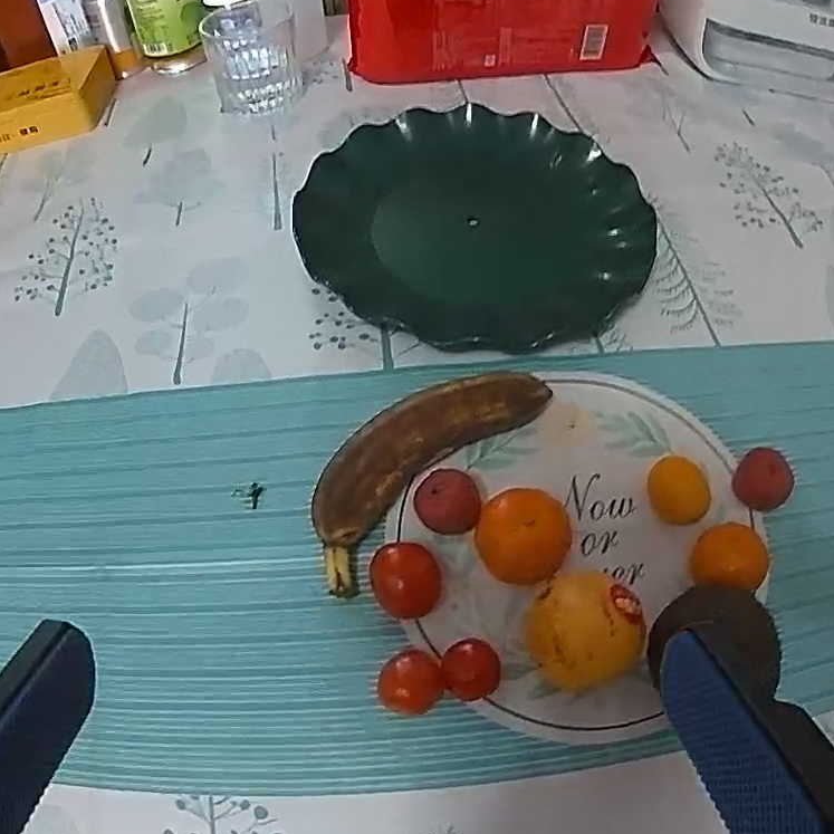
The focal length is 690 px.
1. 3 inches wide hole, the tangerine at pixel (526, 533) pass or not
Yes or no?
Yes.
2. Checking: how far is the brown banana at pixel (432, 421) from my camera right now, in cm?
It's about 34.0 centimeters away.
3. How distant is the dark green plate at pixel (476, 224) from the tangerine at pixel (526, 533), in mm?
~236 millimeters
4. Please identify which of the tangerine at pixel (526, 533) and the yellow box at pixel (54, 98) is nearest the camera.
It looks like the tangerine is nearer.
